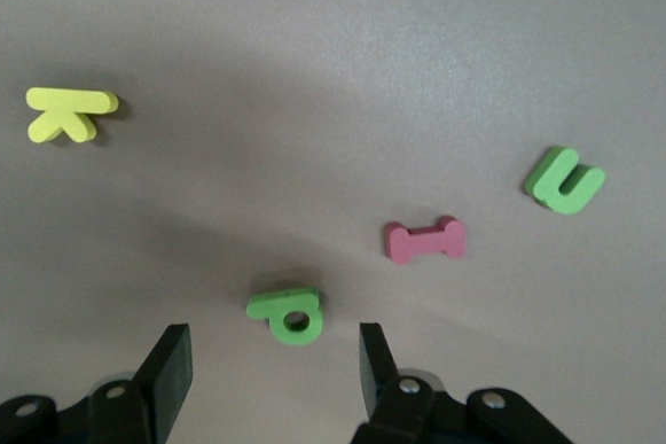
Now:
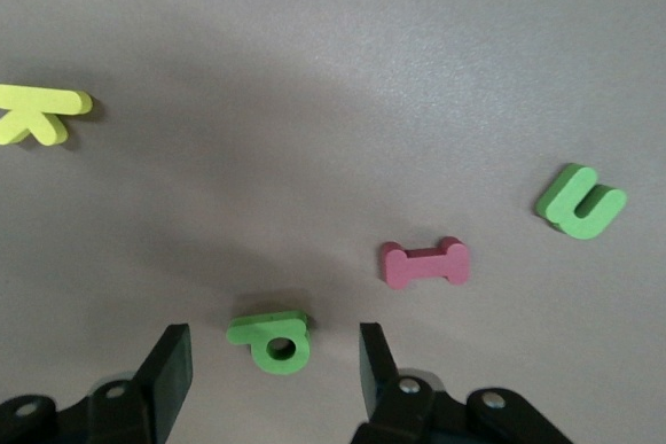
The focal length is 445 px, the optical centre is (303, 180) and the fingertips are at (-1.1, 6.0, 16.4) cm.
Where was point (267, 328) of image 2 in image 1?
[283, 303]
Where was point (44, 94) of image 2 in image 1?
[75, 95]
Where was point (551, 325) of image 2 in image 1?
[541, 294]
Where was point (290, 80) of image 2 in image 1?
[299, 77]
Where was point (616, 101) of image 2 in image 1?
[595, 88]
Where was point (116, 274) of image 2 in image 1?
[139, 260]
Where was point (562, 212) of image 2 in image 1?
[548, 190]
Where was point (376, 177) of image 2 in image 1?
[379, 163]
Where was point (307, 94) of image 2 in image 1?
[315, 89]
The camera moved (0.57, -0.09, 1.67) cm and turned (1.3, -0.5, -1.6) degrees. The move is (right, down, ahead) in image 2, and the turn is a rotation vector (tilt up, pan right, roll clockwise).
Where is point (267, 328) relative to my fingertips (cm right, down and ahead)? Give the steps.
In image 1: (283, 303)
Lens distortion: small
Without the rotation = (283, 303) rotated by (-1.3, 0.5, 1.6) degrees = (283, 313)
Disparity in x = 283 - 267 = 16 px
Pixels from centre = 283 - 303 = -20 px
Depth = (focal length * move right - pixels from centre * move ahead) / disparity = (445 * 0.57 - (-20) * 1.67) / 16 = (253.65 - (-33.4)) / 16 = 287.05 / 16 = 17.9 cm
Right of the camera = (x - centre x) * depth / focal length = (267 - 303) * 17.9 / 445 = -1.4 cm
Down from the camera = (y - centre y) * depth / focal length = (328 - 180) * 17.9 / 445 = 6.0 cm
From the fingertips = (right, down, depth) - fingertips = (-1.4, 6.0, 17.9) - (-1.1, 6.0, 16.4) = (-0.3, 0.0, 1.5) cm
Would closing now pinch that exact spot? no
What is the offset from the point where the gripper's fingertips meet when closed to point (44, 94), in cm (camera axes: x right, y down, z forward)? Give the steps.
In image 1: (75, 95)
Lens distortion: small
Without the rotation = (75, 95) rotated by (-1.3, 0.5, 1.6) degrees = (83, 100)
Disparity in x = 83 - 44 = 39 px
Pixels from centre = 83 - 303 = -220 px
Depth = (focal length * move right - pixels from centre * move ahead) / disparity = (445 * 0.57 - (-220) * 1.67) / 39 = (253.65 - (-367.4)) / 39 = 621.05 / 39 = 15.9 cm
Right of the camera = (x - centre x) * depth / focal length = (44 - 303) * 15.9 / 445 = -9.3 cm
Down from the camera = (y - centre y) * depth / focal length = (94 - 180) * 15.9 / 445 = -3.1 cm
From the fingertips = (right, down, depth) - fingertips = (-9.3, -3.1, 15.9) - (-1.1, 6.0, 16.4) = (-8.2, -9.1, -0.5) cm
Would closing now pinch that exact spot? no
